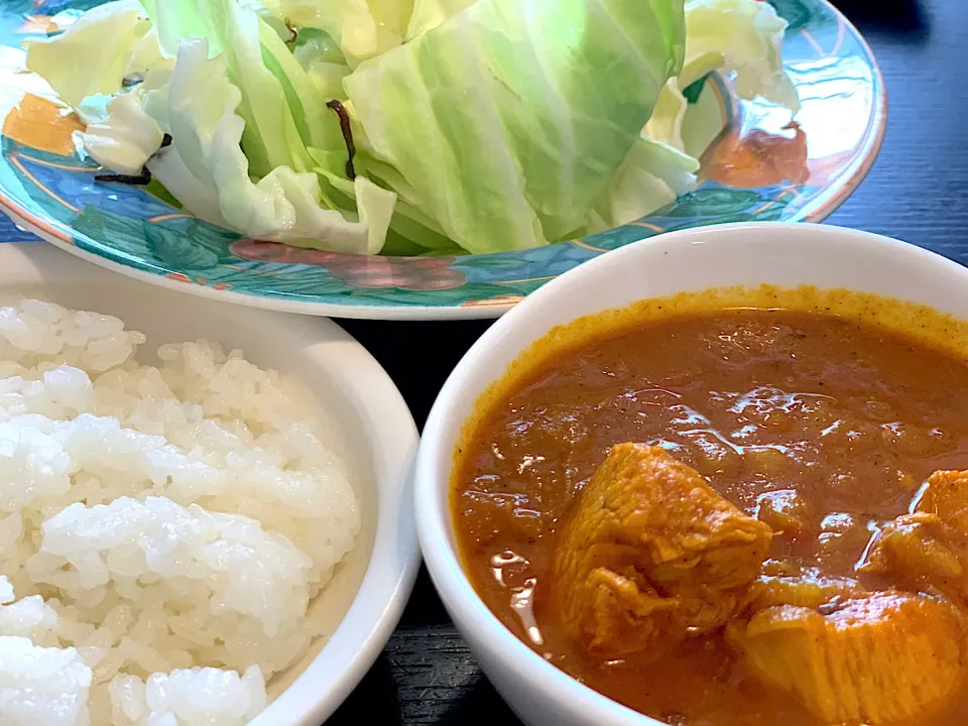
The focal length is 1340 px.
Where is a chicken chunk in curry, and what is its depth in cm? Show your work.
Pixel: (653, 555)
Opposite edges: (563, 621), (728, 502)
Apparent size = √((728 - 563)² + (621 - 502)²) = 203 px
Actual size ≈ 3.8 cm
Distance from the camera = focal length · actual size / apparent size = 1340 · 3.8 / 203 = 25.1 cm
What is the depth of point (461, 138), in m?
0.365
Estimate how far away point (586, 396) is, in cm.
29.5
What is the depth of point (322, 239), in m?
0.358
